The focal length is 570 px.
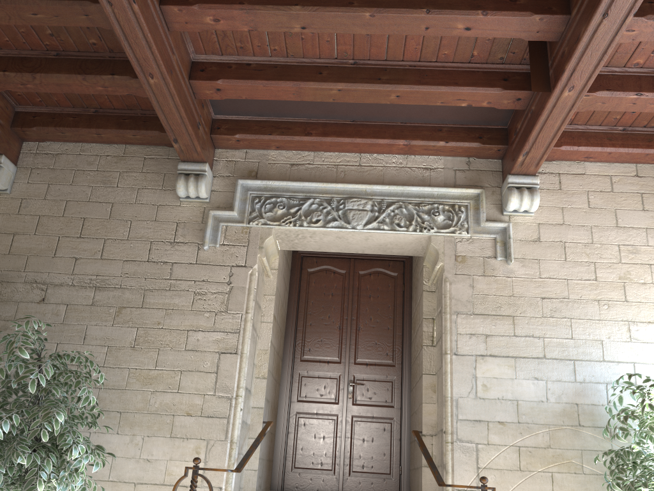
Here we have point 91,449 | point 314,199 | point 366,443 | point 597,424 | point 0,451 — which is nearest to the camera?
point 0,451

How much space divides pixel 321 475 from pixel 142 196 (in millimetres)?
2551

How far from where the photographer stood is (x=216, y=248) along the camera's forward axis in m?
3.92

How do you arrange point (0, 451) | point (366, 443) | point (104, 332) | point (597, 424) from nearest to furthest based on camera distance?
point (0, 451) < point (597, 424) < point (104, 332) < point (366, 443)

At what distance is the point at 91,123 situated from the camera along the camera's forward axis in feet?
13.4

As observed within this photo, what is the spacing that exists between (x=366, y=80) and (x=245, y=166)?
1.16 m

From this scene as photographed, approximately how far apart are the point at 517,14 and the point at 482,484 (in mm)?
2594

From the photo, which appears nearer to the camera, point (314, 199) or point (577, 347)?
point (577, 347)

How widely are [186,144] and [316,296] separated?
1864mm

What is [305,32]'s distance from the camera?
10.8 feet

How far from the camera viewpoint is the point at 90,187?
412 cm

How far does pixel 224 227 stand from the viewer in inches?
156

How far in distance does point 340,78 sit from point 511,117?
1254mm

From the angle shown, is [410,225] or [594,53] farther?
[410,225]

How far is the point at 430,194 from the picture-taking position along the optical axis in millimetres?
3999

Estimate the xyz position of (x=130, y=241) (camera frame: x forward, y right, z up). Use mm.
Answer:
(3962, -1375, 214)

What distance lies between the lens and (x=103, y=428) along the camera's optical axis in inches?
139

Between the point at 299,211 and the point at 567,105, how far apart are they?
1.80 m

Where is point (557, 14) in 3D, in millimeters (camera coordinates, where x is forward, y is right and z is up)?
(2827, 1151, 1285)

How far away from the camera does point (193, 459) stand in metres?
3.14

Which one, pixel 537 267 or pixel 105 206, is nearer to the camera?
pixel 537 267

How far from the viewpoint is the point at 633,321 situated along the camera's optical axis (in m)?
3.65

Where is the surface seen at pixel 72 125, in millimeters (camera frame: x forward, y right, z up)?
(4095, -1842, 1058)
